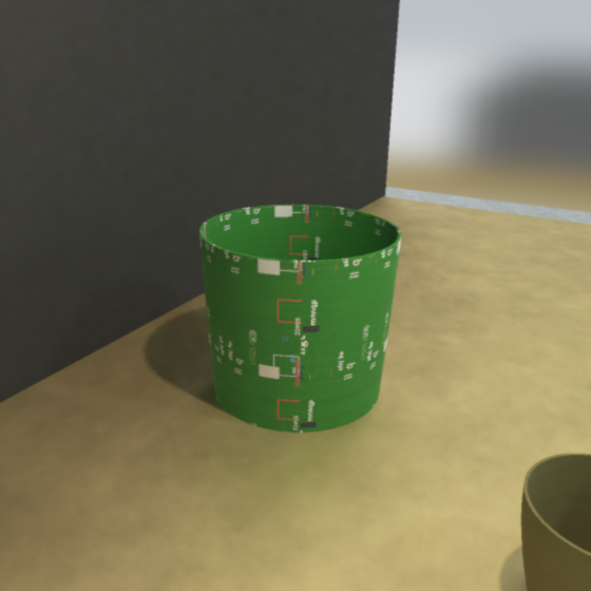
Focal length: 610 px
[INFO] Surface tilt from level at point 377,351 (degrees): 86°
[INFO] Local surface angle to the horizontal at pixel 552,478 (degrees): 84°
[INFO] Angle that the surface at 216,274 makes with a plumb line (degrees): 2°
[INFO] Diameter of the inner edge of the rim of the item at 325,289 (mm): 187 millimeters
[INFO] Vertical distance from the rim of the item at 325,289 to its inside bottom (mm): 168 millimeters
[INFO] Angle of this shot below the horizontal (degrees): 22°
